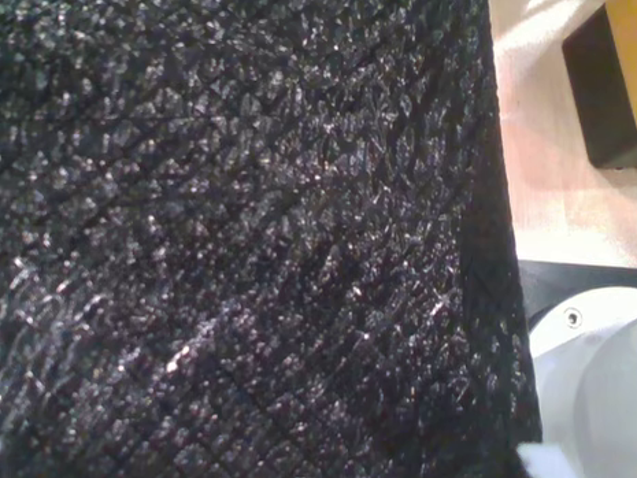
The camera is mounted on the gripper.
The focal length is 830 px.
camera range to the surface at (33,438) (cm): 19.4
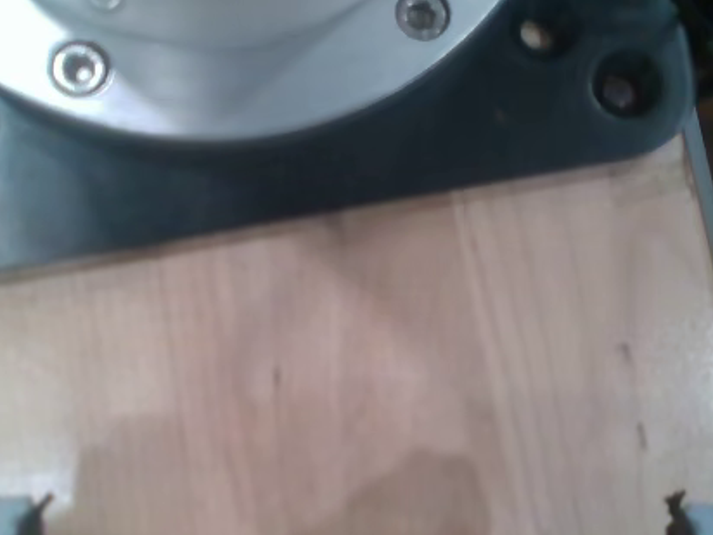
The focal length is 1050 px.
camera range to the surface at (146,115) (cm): 17.1
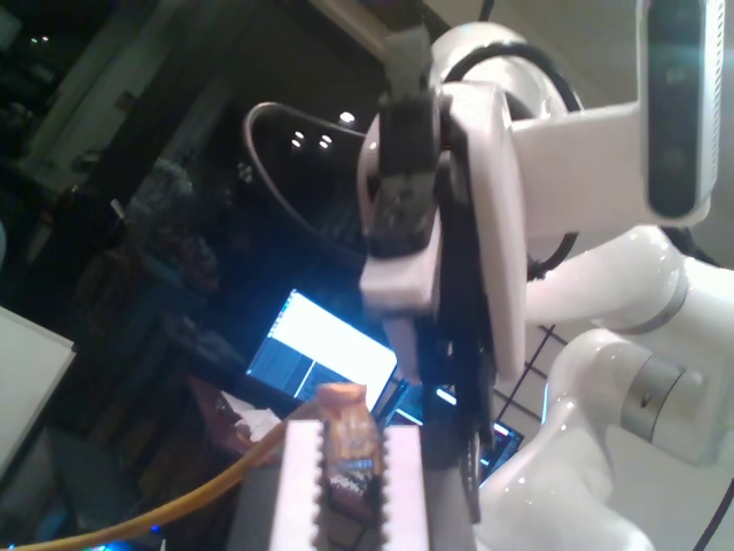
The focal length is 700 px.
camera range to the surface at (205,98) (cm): 282.4
